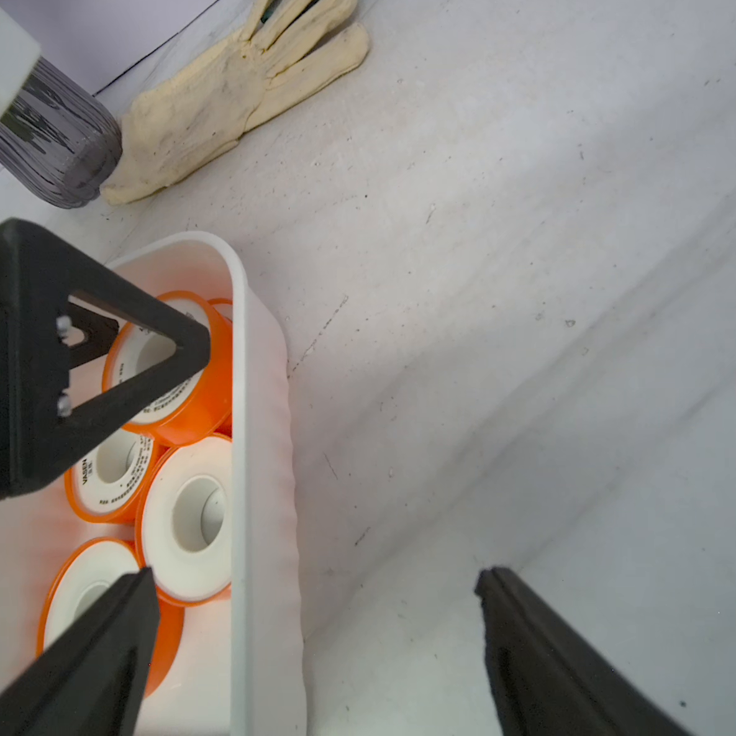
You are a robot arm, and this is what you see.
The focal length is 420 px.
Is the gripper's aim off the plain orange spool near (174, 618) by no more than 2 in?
no
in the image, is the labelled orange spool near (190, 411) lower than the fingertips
no
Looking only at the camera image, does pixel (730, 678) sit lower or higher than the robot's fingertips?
lower
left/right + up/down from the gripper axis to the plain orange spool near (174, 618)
left by 2.6 in and down by 4.3 in
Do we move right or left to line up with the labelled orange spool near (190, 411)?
left
